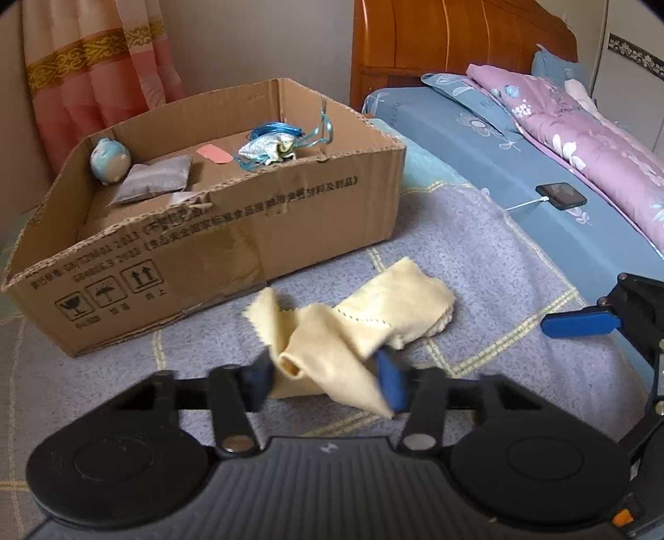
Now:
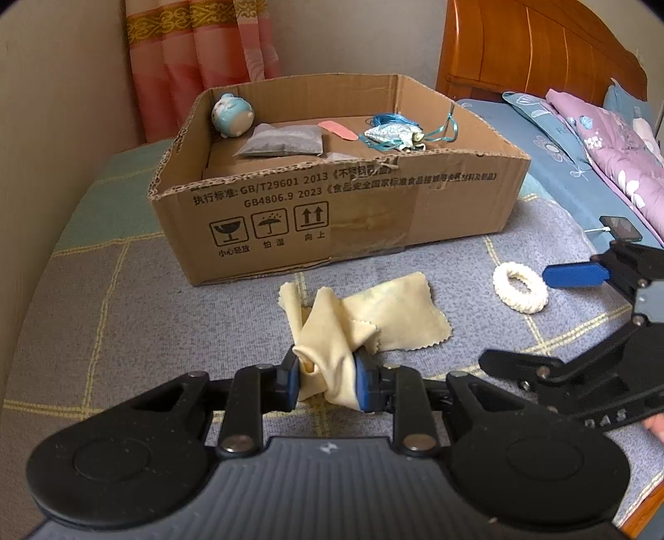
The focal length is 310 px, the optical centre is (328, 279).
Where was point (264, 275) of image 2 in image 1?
[125, 338]
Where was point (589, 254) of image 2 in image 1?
[514, 240]
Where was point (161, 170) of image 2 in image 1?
[13, 254]
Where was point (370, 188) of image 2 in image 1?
[190, 234]
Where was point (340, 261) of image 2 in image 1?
[197, 310]
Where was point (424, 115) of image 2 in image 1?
[304, 118]
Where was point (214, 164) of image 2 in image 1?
[91, 219]
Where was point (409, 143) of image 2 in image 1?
[275, 157]
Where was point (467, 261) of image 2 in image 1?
[345, 284]
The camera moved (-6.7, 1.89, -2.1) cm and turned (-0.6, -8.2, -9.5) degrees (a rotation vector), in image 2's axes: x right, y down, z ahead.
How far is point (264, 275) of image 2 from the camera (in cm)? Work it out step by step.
Same point in image 1: (125, 338)
Lens distortion: too large to triangulate
Depth by eye ≈ 20.4 cm
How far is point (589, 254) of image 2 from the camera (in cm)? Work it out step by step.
Same point in image 1: (514, 240)
Lens distortion: too large to triangulate
Depth by eye ≈ 22.5 cm
